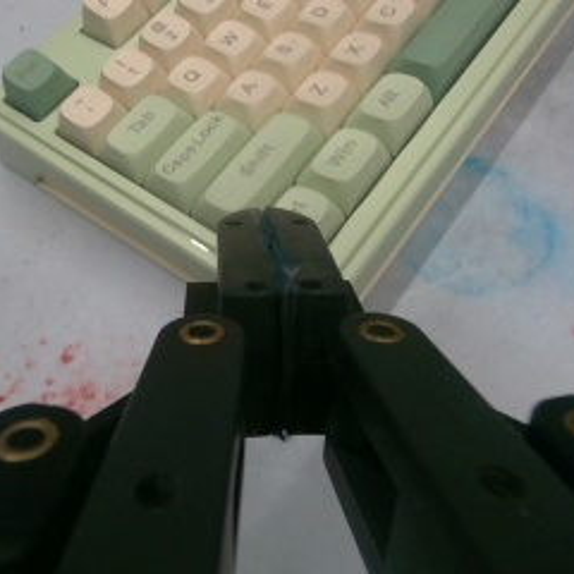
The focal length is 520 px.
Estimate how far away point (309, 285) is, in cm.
8.9
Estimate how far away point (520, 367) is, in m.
0.134
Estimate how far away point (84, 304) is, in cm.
16.8
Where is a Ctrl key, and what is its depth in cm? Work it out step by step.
Pixel: (39, 84)
Edge pixels: (10, 106), (54, 62)
Span in pixels = sqrt((54 - 10)**2 + (106 - 62)**2) = 62 px
Actual span ~ 2.1 cm
Depth = focal length * actual span / span in pixels = 520 * 2.1 / 62 = 17.6 cm
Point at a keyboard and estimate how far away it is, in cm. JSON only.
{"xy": [194, 111], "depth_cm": 16.0}
